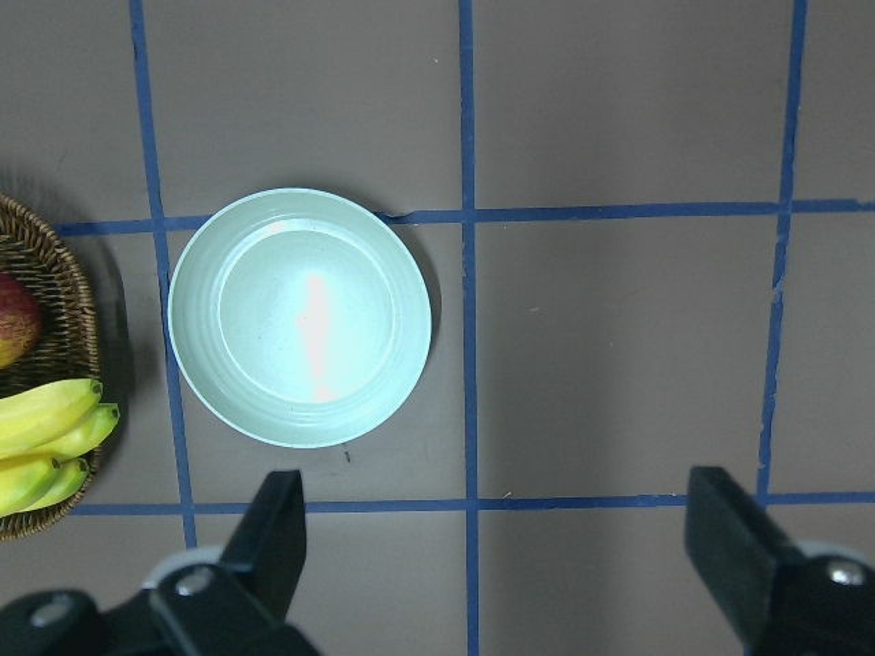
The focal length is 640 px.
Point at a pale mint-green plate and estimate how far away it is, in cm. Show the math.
Position in the image: (298, 315)
Opposite edges: (168, 318), (429, 318)
Apparent size = 429 - 168 = 261 px
Physical size ≈ 19.6 cm
Depth = focal length · physical size / apparent size = 640 · 19.6 / 261 = 48.1 cm
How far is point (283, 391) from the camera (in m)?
0.506
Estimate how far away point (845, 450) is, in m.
0.517
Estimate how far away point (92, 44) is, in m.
0.465
